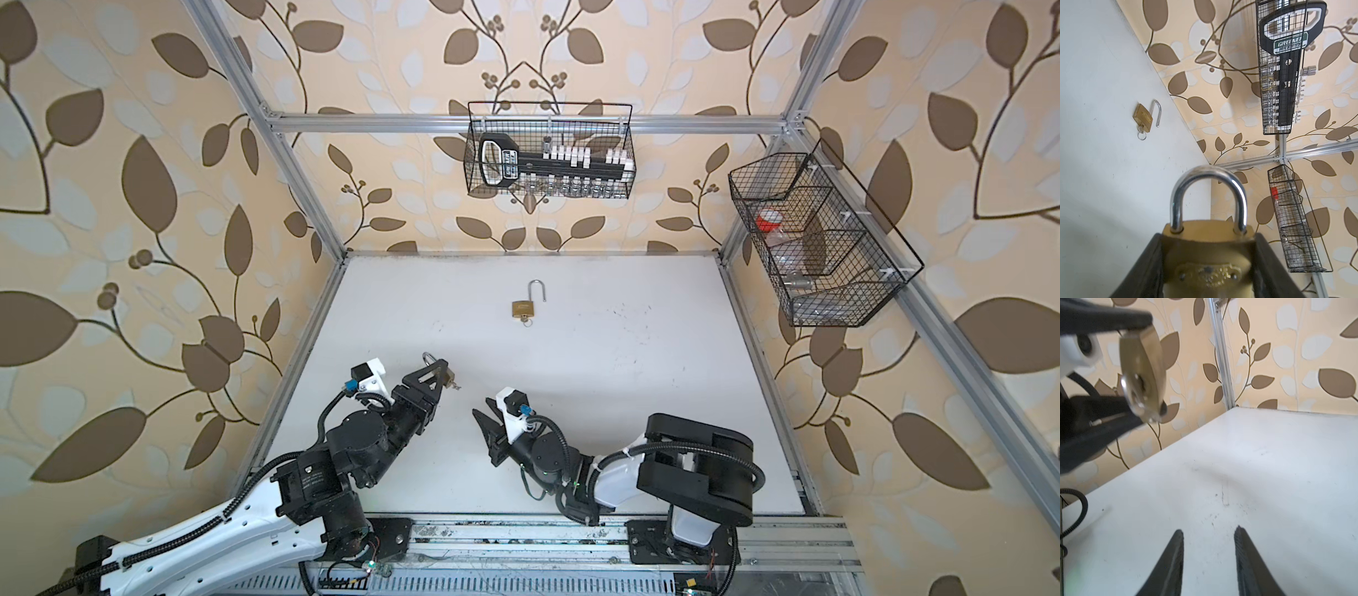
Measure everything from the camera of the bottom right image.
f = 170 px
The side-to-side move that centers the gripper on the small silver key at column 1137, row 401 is 4.1 centimetres to the left.
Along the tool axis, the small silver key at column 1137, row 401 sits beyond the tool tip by 3.5 centimetres.
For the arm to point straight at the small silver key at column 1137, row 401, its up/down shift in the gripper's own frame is 6.4 centimetres up.
